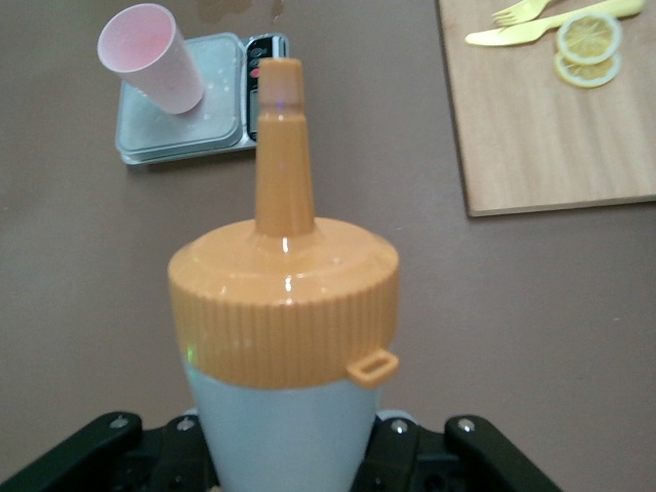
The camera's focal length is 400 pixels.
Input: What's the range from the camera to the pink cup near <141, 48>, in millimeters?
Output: 379
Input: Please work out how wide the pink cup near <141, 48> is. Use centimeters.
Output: 6.7
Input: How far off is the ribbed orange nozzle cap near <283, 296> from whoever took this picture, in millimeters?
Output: 70
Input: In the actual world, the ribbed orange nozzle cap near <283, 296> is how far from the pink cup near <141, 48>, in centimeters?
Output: 40.8
